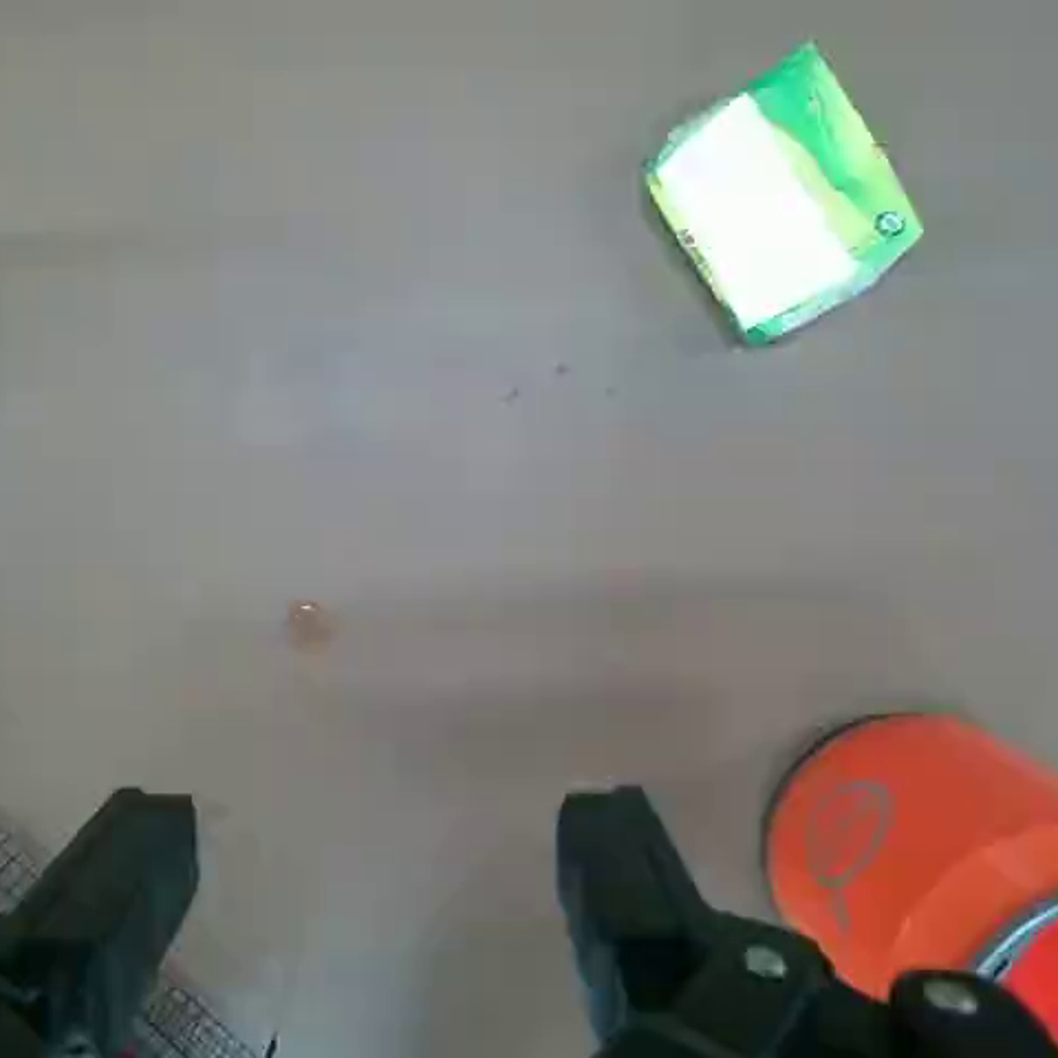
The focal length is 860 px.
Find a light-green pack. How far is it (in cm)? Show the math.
Pixel: (774, 186)
Edges: (721, 102), (848, 298)
Span in the image = sqrt((848 - 721)^2 + (298 - 102)^2) = 234 px
Real span: about 12.8 cm
Depth = focal length * real span / span in the image = 860 * 12.8 / 234 = 47.0 cm
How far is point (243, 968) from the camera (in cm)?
59.1
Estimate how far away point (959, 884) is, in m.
0.39
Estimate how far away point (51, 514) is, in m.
0.56
